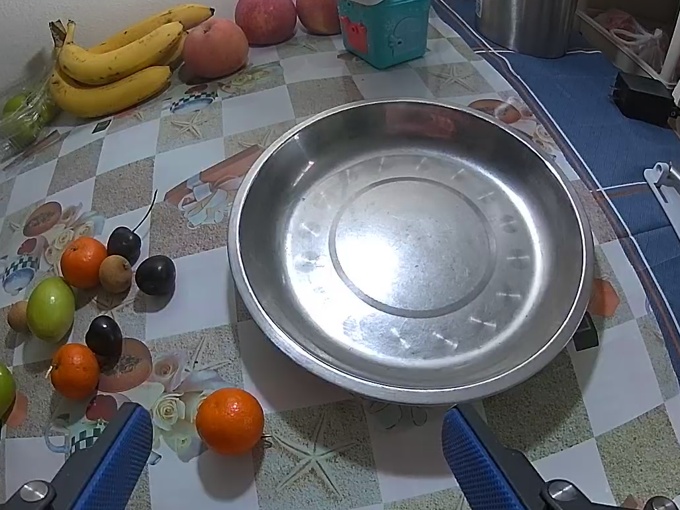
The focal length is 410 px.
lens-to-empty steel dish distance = 26 centimeters
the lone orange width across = 4 centimeters
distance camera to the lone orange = 20 centimeters
